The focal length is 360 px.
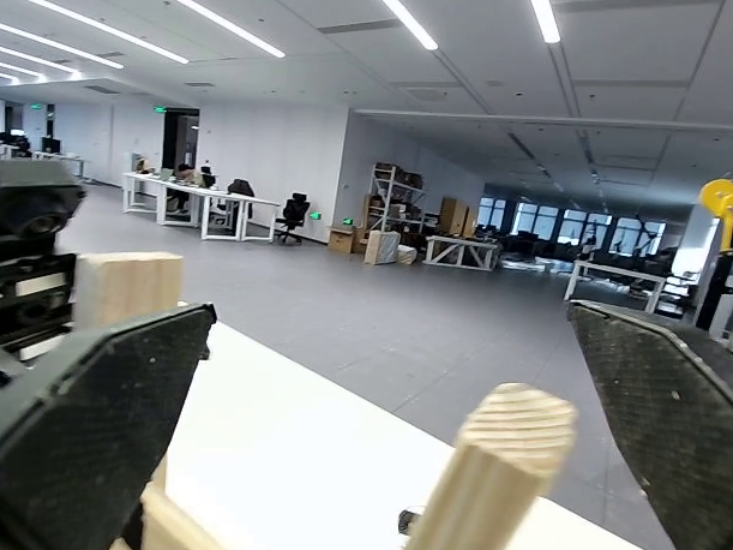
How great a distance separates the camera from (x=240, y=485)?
35.0 centimetres

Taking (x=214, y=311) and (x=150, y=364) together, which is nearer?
(x=150, y=364)

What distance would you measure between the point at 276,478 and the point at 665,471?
380mm

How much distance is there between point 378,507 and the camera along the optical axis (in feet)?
1.136

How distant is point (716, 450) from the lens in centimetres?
5.1

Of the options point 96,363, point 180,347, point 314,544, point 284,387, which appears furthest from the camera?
point 284,387

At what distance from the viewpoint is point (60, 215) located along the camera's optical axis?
0.171 m

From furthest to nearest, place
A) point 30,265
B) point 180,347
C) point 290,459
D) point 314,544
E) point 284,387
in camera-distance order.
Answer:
point 284,387 > point 290,459 > point 314,544 > point 30,265 > point 180,347

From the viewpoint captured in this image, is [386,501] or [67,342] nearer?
[67,342]

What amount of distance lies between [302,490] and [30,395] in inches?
14.33

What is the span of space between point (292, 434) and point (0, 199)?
367 mm

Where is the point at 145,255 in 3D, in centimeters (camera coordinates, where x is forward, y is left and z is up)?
(16.7, 9.8, 0.8)

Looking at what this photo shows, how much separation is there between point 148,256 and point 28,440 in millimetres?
138

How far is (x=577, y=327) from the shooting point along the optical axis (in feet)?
0.295

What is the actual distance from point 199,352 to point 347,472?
0.357 metres

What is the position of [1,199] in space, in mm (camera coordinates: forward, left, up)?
(153, 147, 30)

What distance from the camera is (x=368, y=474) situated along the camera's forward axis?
0.388m

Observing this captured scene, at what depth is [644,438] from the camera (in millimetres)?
66

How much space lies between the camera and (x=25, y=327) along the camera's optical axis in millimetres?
172

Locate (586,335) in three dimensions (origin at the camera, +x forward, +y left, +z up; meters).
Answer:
(0.086, -0.054, -0.015)

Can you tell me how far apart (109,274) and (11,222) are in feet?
0.199

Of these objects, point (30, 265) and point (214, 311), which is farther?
point (30, 265)

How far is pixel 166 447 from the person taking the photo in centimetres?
7.8
